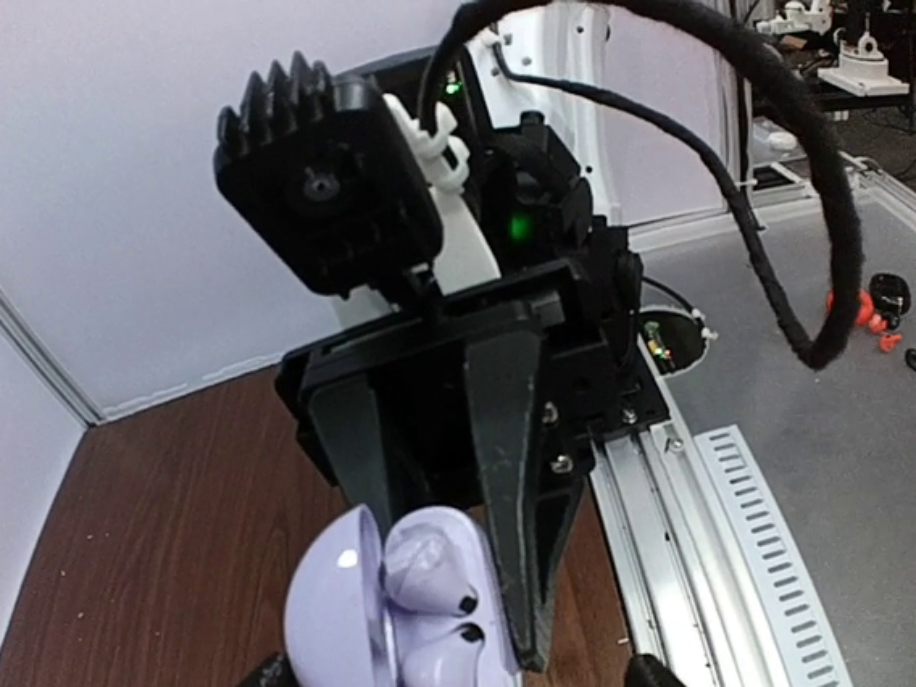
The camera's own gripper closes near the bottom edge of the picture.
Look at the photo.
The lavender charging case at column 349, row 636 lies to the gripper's left.
